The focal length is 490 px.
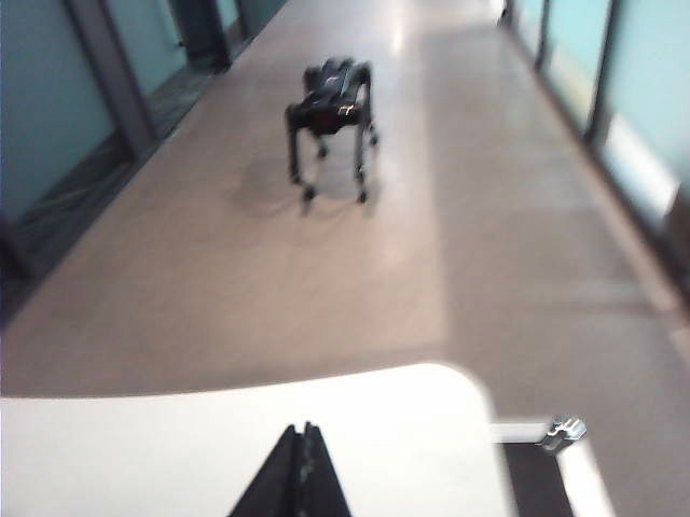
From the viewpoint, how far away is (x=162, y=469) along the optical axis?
42.5 cm

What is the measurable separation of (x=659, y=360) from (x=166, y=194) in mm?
2223

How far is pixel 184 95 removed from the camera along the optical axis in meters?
3.545

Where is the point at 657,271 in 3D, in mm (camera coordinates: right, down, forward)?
(1040, 51, 1675)

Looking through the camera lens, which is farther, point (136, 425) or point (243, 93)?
point (243, 93)

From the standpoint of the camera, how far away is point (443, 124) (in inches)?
112.29

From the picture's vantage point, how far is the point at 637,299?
157.5 centimetres

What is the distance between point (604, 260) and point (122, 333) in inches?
67.64

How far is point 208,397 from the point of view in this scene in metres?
0.480

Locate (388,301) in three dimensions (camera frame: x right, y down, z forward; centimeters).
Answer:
(13.0, 15.3, 169.7)

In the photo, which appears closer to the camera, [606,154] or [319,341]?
[319,341]

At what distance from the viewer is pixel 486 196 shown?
2.178 m

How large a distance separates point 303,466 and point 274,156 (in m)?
2.762

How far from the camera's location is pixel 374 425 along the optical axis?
0.434m

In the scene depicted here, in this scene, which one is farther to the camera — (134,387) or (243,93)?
(243,93)

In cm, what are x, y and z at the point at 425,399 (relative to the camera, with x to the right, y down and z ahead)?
(6.8, 13.1, 45.1)

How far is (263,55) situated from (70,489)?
4.546 metres

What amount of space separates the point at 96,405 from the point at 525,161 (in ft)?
7.508

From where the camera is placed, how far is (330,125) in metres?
2.000

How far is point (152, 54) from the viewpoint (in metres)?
3.125

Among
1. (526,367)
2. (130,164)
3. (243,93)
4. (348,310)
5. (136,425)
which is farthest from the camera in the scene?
(243,93)

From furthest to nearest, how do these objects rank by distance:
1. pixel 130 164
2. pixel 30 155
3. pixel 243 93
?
pixel 243 93
pixel 130 164
pixel 30 155

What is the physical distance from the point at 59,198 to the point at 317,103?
1232mm
